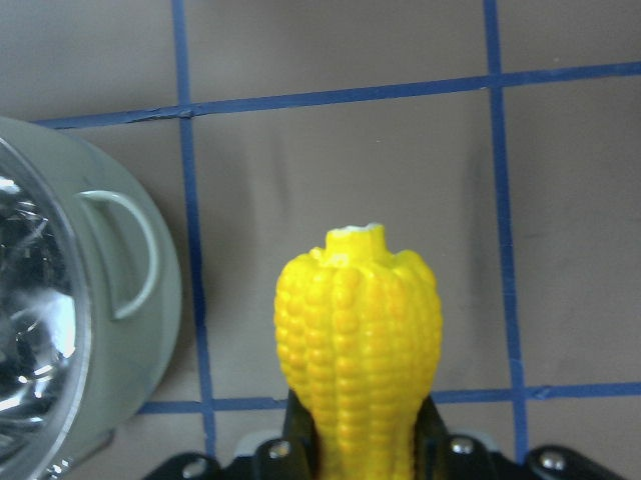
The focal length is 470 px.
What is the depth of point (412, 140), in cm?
35.3
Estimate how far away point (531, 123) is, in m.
0.344
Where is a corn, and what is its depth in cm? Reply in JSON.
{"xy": [357, 317], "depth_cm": 13.1}
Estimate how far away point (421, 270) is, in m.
0.142
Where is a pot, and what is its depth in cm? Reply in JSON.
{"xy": [90, 274], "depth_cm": 24.4}
